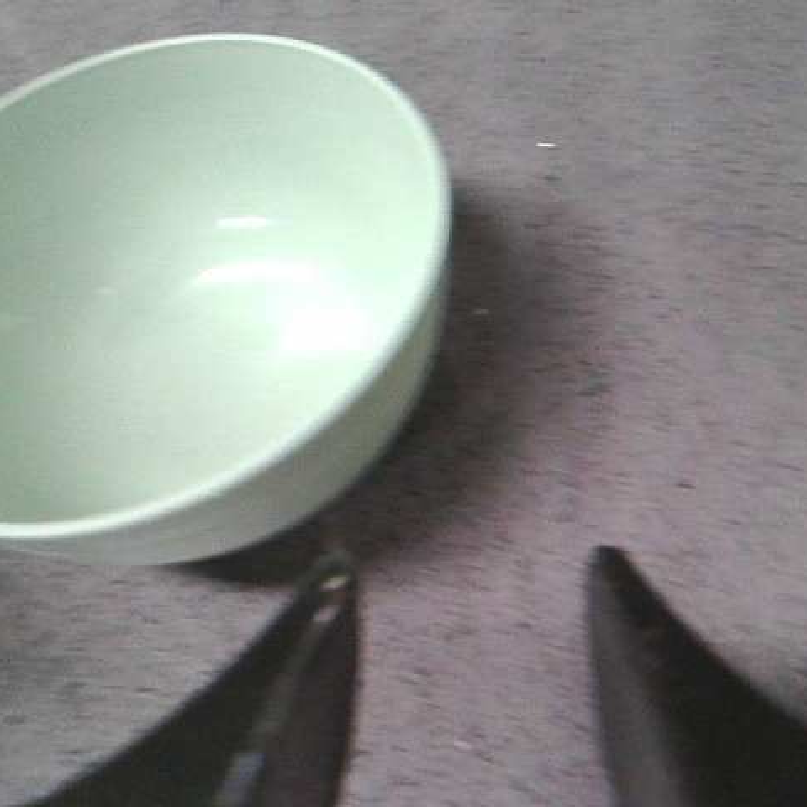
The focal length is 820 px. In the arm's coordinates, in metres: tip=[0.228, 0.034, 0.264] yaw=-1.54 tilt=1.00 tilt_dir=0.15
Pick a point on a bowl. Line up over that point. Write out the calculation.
Bowl: pixel (182, 239)
Spot straight below the gripper: (559, 798)
Gap right in the picture ≈ -0.133 m
Gap up in the picture ≈ 0.208 m
Picture right, in the arm's axes = (cos(yaw), sin(yaw)) = (cos(-1.54), sin(-1.54)) = (0.031, -1.000)
Picture up, in the arm's axes = (-sin(yaw), cos(yaw)) = (1.000, 0.031)
Move = gap right × picture right + gap up × picture up = -0.133 × (0.031, -1.000) + 0.208 × (1.000, 0.031) = (0.204, 0.139) m
Target = tip + move = (0.228, 0.034) + (0.204, 0.139) = (0.432, 0.173) m
Distance to move = √(0.204² + 0.139²) = 0.247 m
Lined up to begin with (within 0.02 m)? 0.247 ≥ 0.02, so no
